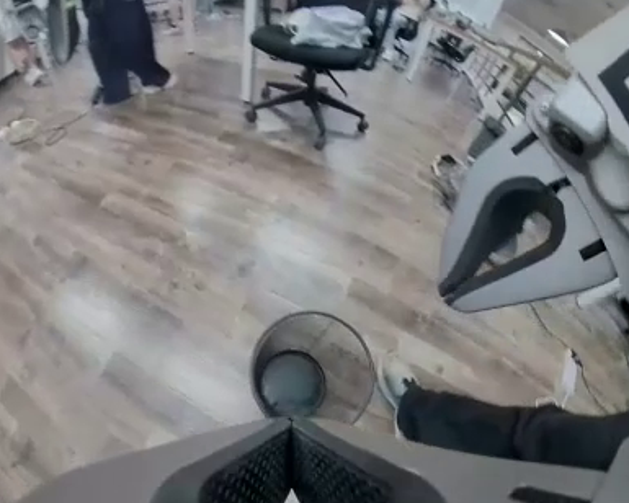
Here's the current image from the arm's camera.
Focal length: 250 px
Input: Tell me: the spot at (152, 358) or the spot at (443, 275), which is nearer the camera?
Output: spot at (443, 275)
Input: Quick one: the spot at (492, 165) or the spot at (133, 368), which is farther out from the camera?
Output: spot at (133, 368)
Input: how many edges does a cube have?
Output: 12 edges
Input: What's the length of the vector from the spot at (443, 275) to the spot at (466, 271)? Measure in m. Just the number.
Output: 0.015
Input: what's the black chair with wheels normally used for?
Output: It's for sitting on, usually at a desk, and it can roll around.
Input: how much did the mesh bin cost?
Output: Can't tell from a photo.
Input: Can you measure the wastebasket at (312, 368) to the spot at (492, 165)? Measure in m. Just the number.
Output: 0.649
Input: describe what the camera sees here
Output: A wood-look floor in a cluttered workspace, with a round mesh bin near the gripper, a second grey gripper on the right, a wheeled chair and people's legs.
